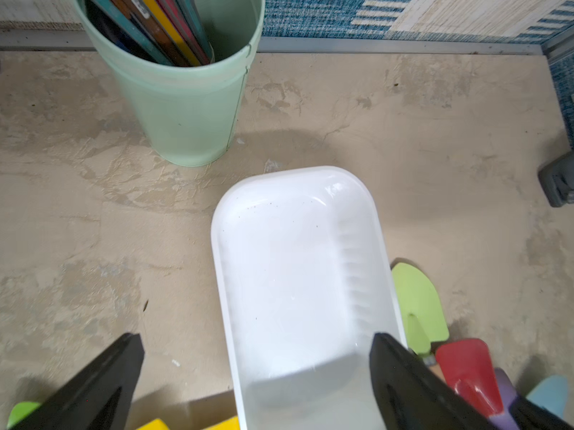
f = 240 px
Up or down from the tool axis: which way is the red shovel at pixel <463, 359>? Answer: Down.
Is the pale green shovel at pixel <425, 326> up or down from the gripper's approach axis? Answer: Down.
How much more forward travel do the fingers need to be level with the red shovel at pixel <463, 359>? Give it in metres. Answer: About 0.120 m.
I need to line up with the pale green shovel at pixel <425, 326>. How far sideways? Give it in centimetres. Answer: 21.1 cm right.
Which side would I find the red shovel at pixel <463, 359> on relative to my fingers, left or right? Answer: Right.
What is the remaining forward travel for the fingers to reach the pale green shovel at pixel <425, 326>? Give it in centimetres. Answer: About 14.4 cm.
